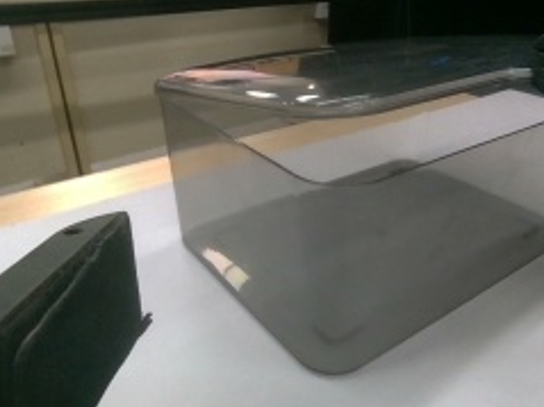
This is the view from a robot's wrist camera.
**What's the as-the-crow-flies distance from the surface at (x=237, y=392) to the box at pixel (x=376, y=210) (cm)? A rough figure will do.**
10 cm

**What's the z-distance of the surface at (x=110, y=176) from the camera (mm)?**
469 mm

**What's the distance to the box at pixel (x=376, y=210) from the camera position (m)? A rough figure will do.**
0.19 m

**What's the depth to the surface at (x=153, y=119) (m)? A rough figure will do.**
1.58 m

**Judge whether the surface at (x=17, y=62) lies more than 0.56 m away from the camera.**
Yes

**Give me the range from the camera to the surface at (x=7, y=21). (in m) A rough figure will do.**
0.93 m

